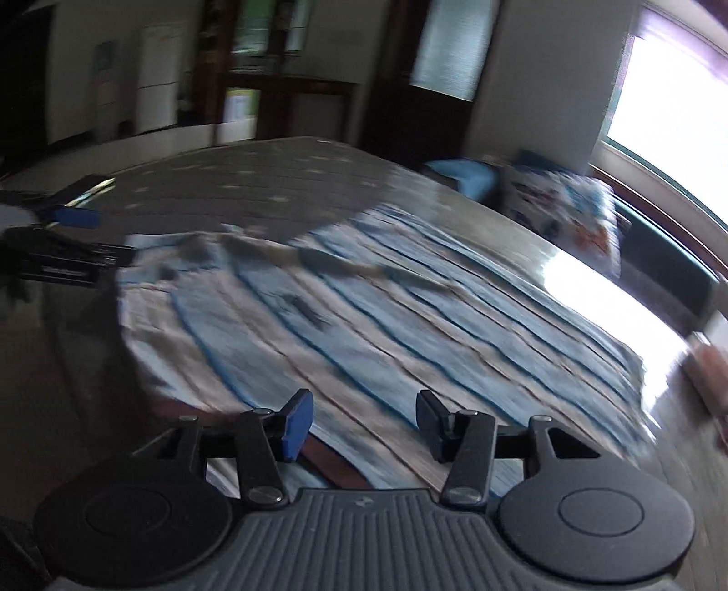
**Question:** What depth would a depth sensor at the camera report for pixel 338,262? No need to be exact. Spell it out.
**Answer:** Three hundred thirty millimetres.

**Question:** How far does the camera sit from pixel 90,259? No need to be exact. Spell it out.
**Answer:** One hundred eighty-six millimetres.

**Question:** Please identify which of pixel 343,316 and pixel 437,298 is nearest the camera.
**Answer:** Pixel 343,316.

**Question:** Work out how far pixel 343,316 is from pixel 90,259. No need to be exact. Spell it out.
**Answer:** Two hundred fourteen millimetres.

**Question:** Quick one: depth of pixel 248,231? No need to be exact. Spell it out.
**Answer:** Three hundred sixty-three millimetres.

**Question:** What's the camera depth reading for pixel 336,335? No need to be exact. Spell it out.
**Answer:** Two hundred sixty-six millimetres.

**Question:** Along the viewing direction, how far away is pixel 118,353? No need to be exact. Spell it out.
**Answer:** Two hundred four millimetres.

